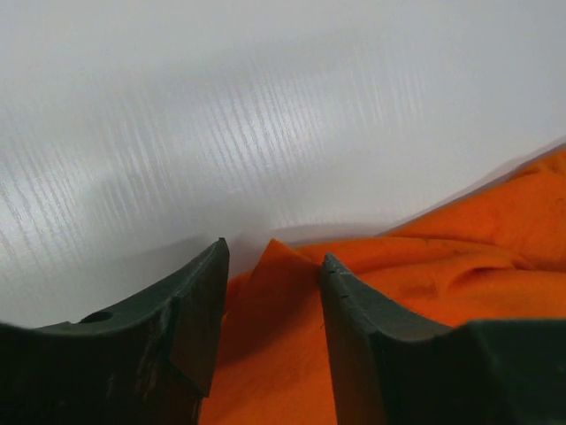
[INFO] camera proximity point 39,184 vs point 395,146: point 39,184
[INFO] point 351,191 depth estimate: 18 cm
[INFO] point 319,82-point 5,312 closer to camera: point 5,312
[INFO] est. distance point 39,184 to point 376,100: 16 cm
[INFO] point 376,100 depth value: 18 cm
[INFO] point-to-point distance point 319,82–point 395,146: 6 cm
